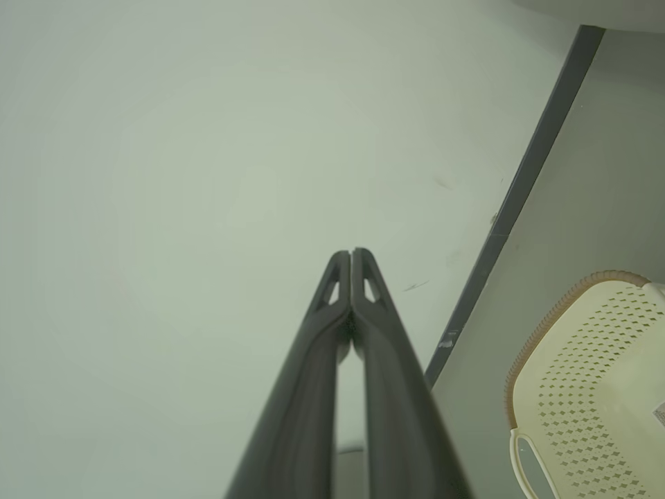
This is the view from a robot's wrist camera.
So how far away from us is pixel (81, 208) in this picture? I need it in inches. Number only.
21.7
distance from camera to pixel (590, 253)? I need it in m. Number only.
0.513
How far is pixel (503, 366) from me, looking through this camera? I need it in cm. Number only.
69.7
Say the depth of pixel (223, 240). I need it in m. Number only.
0.632
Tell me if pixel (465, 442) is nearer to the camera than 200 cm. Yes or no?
yes
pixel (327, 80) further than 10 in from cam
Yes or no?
yes
